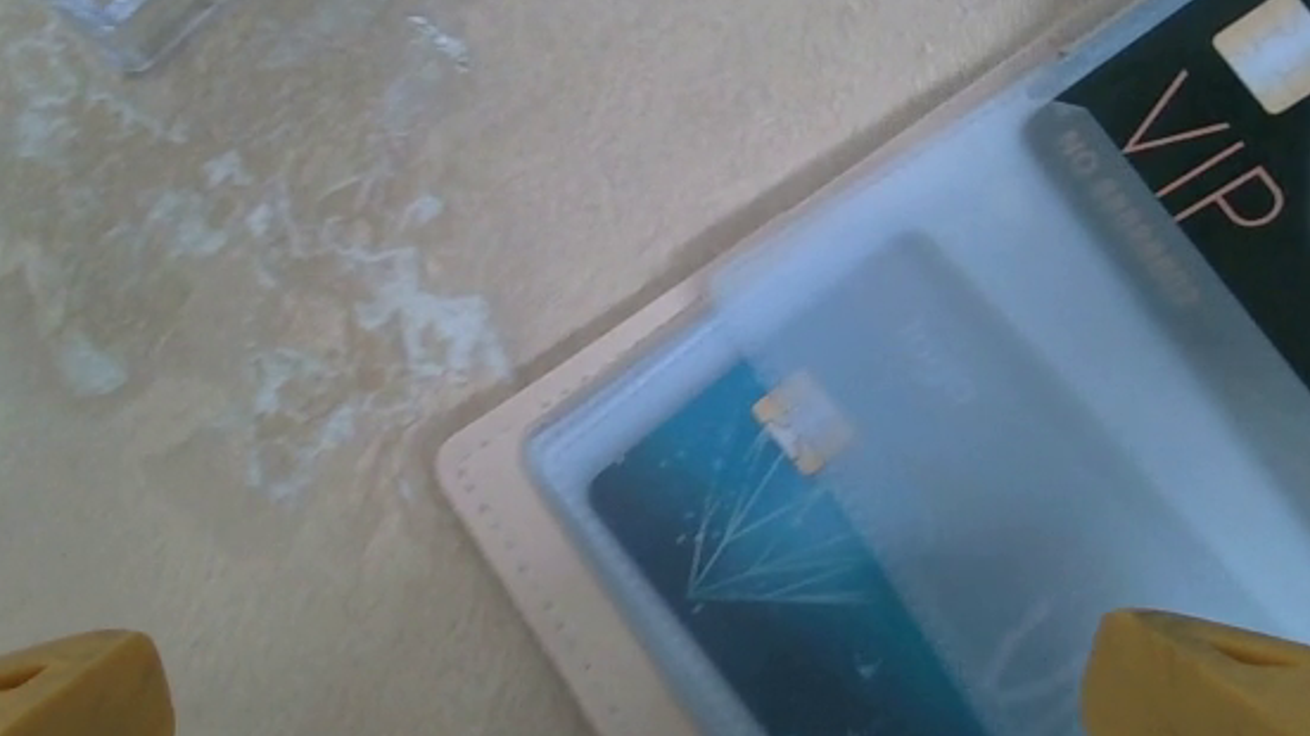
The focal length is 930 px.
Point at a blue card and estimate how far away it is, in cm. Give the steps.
Pixel: (796, 578)
Opposite edges: (762, 727), (920, 626)
Apparent size = √((920 − 762)² + (727 − 626)²) = 188 px
Actual size ≈ 2.4 cm
Depth = focal length × actual size / apparent size = 930 × 2.4 / 188 = 11.9 cm
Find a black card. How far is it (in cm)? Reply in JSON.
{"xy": [1247, 150], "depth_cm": 11.0}
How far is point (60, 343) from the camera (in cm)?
13.7
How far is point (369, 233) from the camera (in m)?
0.134
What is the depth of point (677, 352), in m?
0.126
